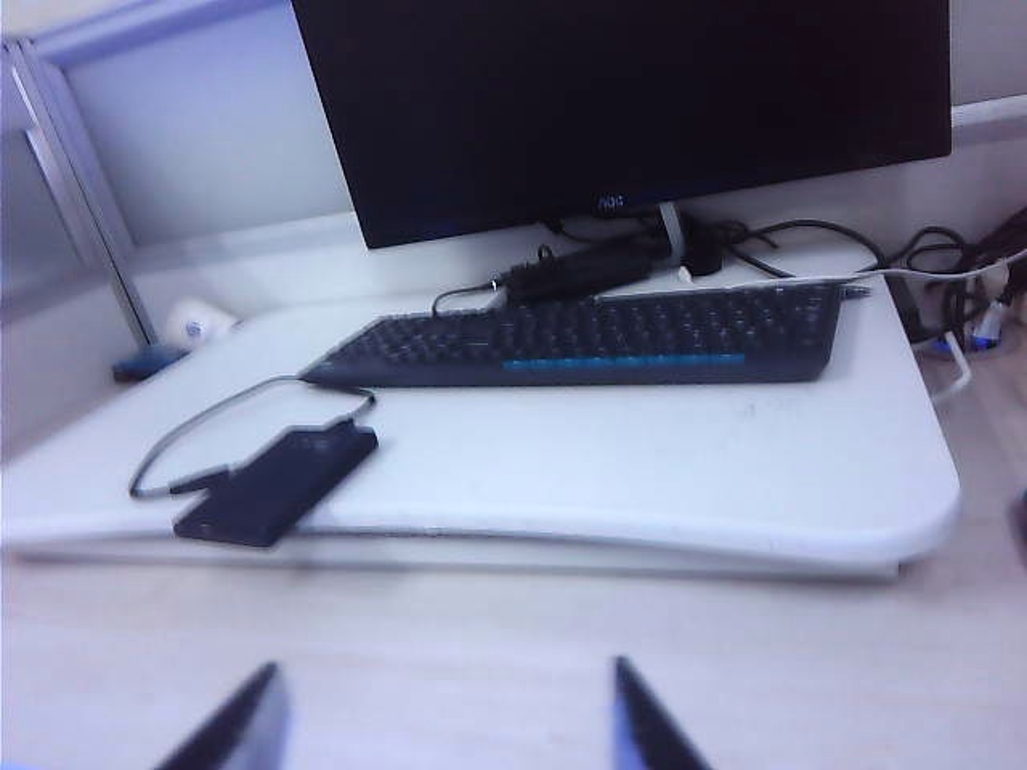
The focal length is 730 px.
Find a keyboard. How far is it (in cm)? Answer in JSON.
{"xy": [764, 332], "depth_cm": 49.8}
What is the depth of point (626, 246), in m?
0.748
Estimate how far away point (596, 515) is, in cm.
38.9
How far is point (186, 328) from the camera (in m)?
0.937
